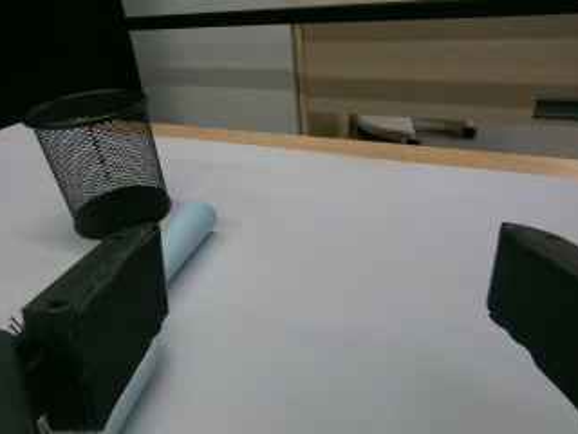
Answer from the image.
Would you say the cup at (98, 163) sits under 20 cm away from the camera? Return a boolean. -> False
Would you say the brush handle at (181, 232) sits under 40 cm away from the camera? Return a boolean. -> True
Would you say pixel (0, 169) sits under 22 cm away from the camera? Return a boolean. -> False
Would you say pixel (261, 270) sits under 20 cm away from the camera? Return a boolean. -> False
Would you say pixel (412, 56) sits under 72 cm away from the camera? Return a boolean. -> False
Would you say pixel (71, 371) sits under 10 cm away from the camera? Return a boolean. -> True
